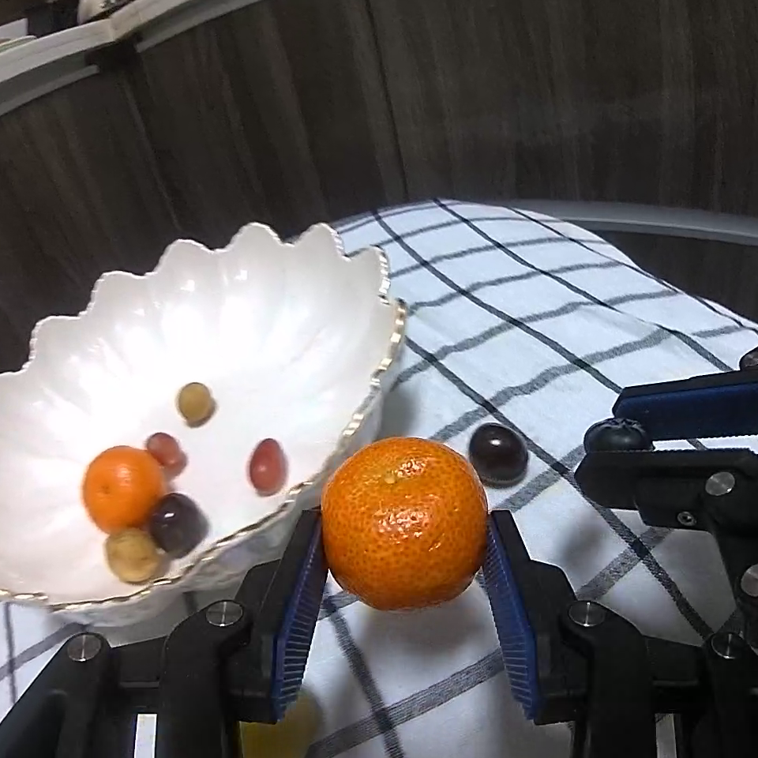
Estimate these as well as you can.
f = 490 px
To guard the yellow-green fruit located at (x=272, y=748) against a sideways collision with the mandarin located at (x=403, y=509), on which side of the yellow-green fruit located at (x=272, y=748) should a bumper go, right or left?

Right.

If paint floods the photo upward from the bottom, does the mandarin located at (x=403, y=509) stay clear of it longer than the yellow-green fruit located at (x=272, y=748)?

Yes.

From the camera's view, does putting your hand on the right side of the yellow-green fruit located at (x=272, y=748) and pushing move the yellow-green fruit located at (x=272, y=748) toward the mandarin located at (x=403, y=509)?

No.

